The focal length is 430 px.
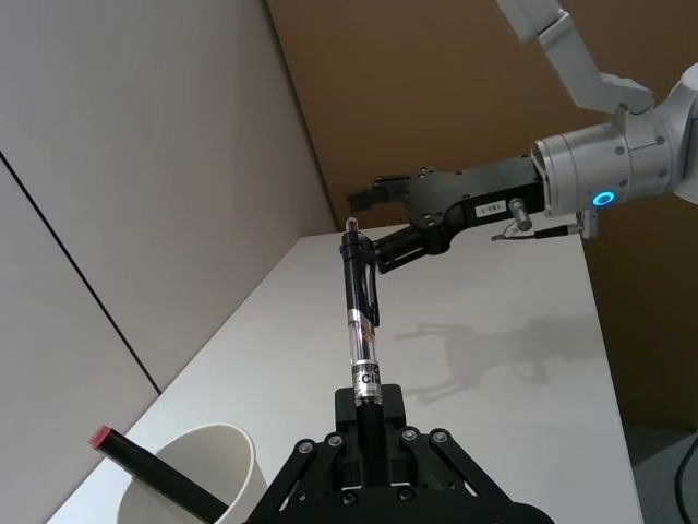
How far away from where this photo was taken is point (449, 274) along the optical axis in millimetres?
655

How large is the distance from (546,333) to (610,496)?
20.4 cm

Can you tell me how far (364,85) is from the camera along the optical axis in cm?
81.9

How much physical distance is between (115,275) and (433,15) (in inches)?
25.13

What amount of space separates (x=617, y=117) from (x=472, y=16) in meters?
0.51

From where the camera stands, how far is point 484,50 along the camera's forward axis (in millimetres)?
725

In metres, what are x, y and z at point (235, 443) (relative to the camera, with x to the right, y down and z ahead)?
(-0.076, 0.123, 0.280)

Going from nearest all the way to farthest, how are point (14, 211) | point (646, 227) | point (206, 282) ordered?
1. point (14, 211)
2. point (206, 282)
3. point (646, 227)

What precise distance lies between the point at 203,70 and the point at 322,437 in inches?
21.88

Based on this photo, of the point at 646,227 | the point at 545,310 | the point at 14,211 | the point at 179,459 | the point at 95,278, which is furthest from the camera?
the point at 646,227

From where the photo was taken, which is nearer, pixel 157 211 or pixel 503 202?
pixel 503 202

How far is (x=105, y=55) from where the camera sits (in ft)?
1.66

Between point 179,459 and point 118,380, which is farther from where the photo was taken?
point 118,380

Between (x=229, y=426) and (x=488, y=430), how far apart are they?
239 millimetres

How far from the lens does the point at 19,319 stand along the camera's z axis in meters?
0.40

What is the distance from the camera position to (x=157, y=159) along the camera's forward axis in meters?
0.57

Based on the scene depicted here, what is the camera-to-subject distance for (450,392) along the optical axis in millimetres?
440

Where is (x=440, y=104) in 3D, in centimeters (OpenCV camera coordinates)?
(16.5, -27.8, 79.0)

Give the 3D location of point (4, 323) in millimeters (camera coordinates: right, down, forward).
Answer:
(-317, 63, 390)

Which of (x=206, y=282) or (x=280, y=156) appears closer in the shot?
(x=206, y=282)

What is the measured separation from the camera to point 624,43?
0.66 meters

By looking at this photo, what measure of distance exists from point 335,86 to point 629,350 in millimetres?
841

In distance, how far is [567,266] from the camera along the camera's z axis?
629 millimetres
